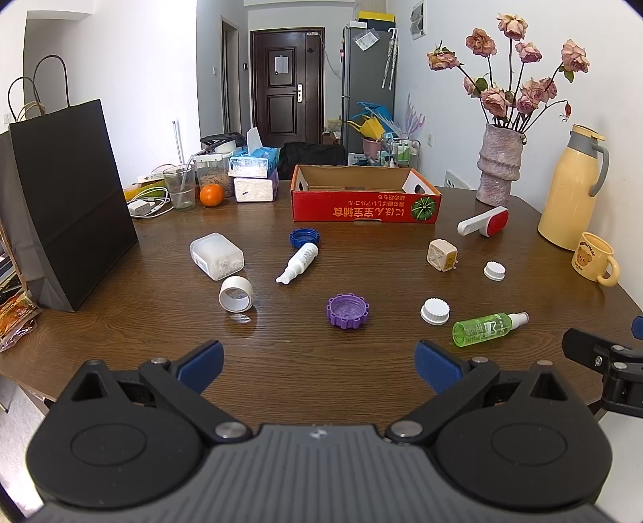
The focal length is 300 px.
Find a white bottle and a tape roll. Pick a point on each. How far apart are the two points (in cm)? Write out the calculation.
White bottle: at (297, 264), depth: about 46.7 cm
Tape roll: at (235, 295), depth: about 39.6 cm
Gap in the image plane: about 9.1 cm
Depth gap = 46.7 - 39.6 = 7.1 cm
Distance = sqrt(gap in the image plane^2 + depth gap^2) = sqrt(9.1^2 + 7.1^2) = 11.5 cm
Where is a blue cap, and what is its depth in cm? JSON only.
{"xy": [306, 235], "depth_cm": 57.0}
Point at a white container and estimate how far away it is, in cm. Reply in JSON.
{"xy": [220, 258], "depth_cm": 45.9}
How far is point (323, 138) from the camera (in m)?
4.512
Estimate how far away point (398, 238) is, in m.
0.593
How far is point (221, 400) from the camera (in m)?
0.288
